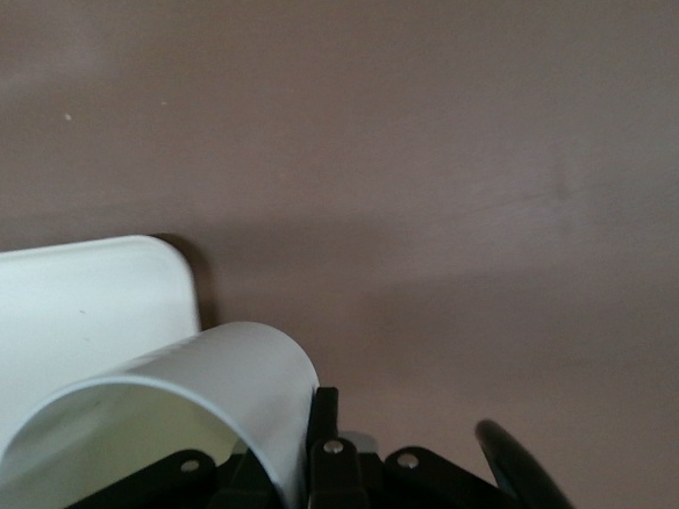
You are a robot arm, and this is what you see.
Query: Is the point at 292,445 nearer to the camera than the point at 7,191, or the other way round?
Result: point at 292,445
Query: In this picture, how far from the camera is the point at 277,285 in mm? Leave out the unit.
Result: 283
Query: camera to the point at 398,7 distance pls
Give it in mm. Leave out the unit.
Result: 265
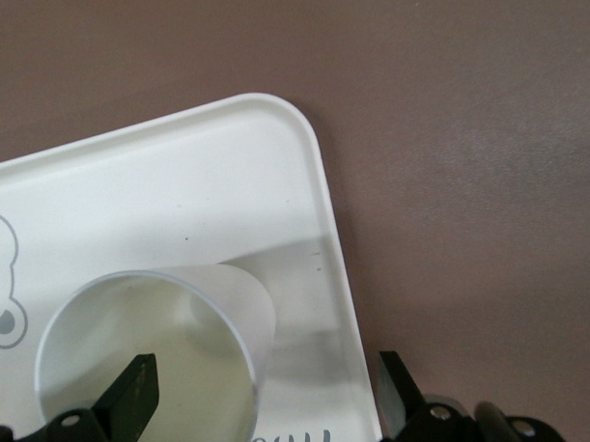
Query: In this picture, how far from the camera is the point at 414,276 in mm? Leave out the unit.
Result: 188
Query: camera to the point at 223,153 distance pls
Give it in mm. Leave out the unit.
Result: 198
